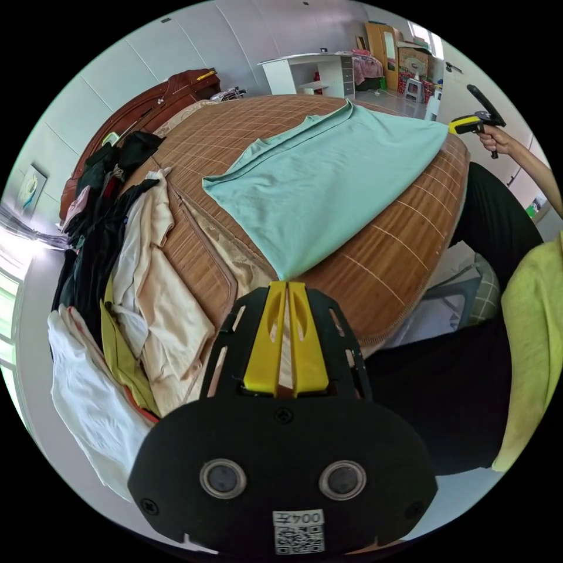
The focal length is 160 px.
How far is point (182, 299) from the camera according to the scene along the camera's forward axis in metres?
0.356

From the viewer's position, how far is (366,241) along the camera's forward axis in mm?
262

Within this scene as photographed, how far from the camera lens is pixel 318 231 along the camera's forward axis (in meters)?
0.281

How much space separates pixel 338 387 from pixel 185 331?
0.354 m

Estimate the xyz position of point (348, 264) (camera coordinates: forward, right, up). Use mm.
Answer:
(260, 107, 37)

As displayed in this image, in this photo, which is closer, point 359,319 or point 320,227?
point 359,319

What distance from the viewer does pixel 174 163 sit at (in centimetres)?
66.9

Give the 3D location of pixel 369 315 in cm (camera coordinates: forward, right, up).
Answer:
(23.4, 13.2, -4.3)

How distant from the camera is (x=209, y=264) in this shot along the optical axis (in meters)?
0.374

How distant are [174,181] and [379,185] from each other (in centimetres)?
81.6

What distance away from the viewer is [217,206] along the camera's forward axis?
0.431 metres

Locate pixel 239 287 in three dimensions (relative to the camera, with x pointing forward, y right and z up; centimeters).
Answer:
(32.6, -8.9, 0.1)

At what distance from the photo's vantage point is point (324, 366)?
67 mm

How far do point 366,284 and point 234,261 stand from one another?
0.269 m

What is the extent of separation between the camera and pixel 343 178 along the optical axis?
0.313 m

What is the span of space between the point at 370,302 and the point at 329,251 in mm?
106

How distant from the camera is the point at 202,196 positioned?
0.469 metres

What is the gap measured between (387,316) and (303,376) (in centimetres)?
22.7

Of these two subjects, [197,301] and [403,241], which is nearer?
[403,241]

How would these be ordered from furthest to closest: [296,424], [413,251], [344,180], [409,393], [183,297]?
[183,297]
[344,180]
[413,251]
[409,393]
[296,424]

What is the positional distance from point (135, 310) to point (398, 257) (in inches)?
25.03

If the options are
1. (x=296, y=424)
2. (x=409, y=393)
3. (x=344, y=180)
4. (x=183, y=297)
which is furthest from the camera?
(x=183, y=297)

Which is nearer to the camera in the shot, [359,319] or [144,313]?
[359,319]
